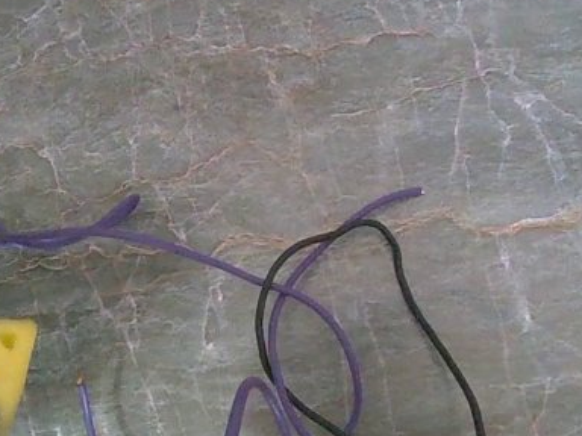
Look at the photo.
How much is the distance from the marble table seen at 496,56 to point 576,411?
Close to 9.1 cm.
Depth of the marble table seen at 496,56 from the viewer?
I'd say 16.3 cm.
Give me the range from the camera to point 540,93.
Maybe 16.0 cm.
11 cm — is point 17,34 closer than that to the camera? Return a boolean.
false
